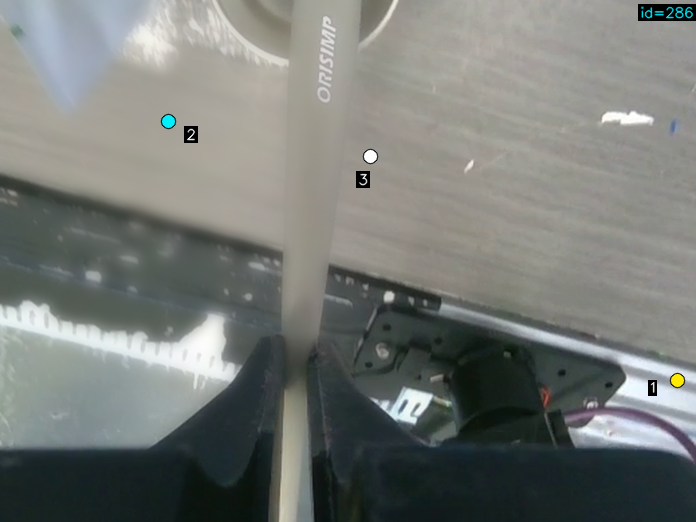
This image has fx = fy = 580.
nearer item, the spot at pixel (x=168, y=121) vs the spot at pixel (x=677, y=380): The spot at pixel (x=168, y=121)
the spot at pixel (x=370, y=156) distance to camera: 14.1 inches
